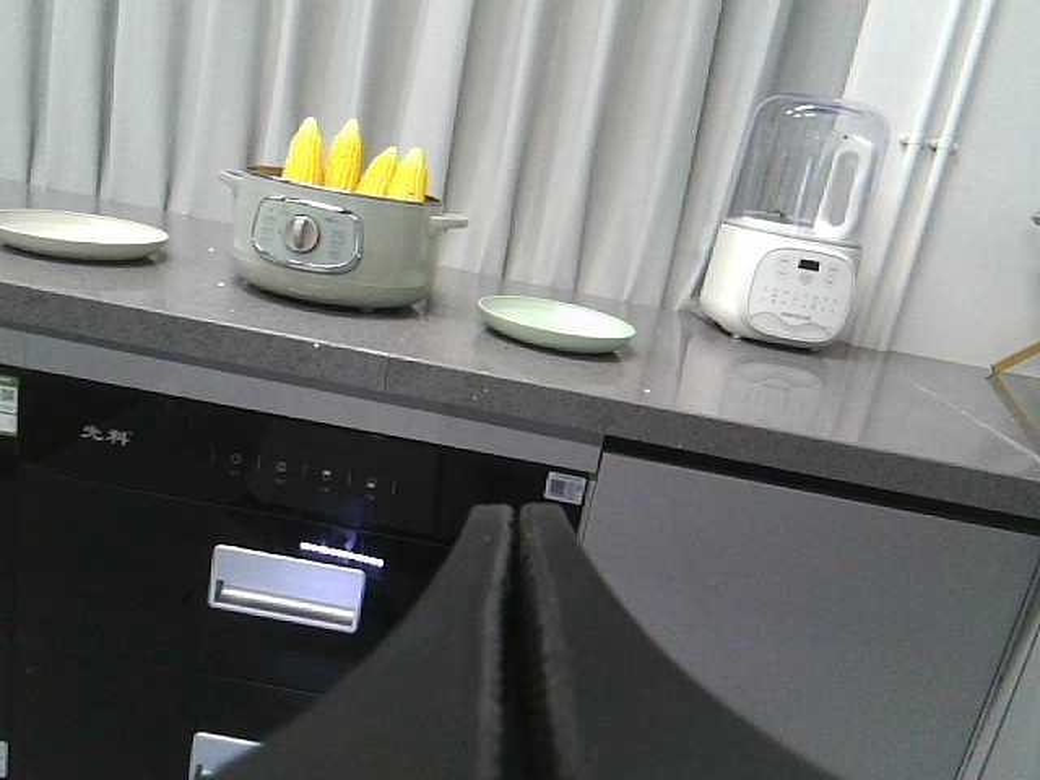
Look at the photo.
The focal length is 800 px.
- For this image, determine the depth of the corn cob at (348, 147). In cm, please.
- 104.8 cm.
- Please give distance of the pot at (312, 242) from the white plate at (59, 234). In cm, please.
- 35.6 cm.
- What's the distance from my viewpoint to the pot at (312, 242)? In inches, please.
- 34.2 in.
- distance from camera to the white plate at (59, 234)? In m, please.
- 0.983 m.
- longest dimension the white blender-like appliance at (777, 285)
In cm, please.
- 36.1 cm.
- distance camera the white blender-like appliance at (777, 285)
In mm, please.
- 1181 mm.
